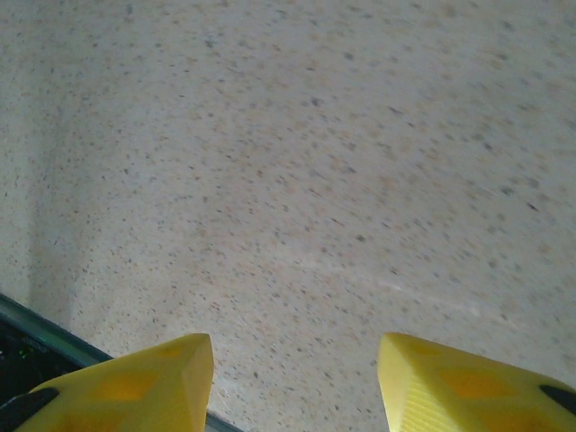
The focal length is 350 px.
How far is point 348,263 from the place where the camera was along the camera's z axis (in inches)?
7.71

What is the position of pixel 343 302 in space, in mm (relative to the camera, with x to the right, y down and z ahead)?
(31, 48, 205)

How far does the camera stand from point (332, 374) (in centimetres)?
22.3

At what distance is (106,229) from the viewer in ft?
0.94

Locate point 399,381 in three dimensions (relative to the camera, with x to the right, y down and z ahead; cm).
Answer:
(2.4, 3.6, 7.7)

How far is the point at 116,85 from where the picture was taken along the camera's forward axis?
0.779ft

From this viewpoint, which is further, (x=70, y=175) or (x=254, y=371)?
(x=70, y=175)

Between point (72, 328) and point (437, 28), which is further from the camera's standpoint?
point (72, 328)

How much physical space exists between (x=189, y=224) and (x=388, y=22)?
0.556ft

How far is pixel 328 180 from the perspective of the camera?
18.8 cm

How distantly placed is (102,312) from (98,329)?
2.6 cm

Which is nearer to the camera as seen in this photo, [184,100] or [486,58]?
[486,58]

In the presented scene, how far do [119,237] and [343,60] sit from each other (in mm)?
219

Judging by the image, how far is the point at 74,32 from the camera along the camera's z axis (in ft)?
0.79

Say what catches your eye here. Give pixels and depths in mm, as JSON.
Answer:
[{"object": "speckled table", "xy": [297, 162], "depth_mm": 193}]

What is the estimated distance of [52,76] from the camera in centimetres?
26.5

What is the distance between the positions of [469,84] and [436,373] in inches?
4.97

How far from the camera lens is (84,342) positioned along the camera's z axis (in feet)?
1.19
